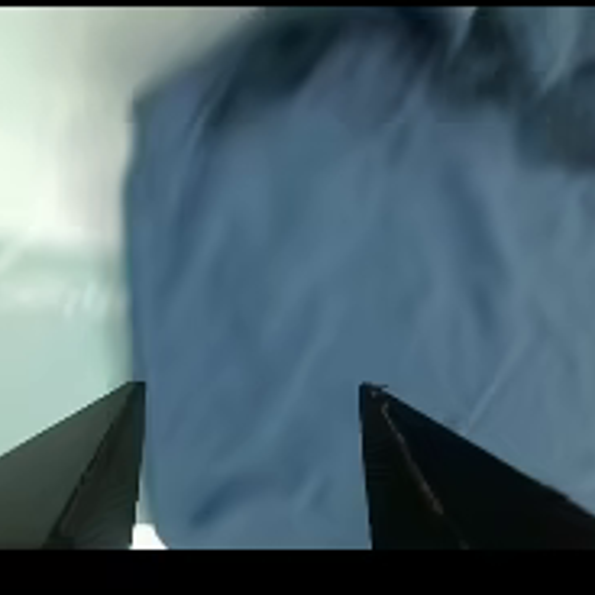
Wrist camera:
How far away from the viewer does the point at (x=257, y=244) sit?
About 28.8 cm from the camera.

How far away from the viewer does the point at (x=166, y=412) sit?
About 28.6 cm from the camera.

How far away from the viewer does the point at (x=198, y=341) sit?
About 28.5 cm from the camera.

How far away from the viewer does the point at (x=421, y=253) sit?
About 33.5 cm from the camera.

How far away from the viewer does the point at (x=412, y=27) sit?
About 29.4 cm from the camera.

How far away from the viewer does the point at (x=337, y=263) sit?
About 31.1 cm from the camera.

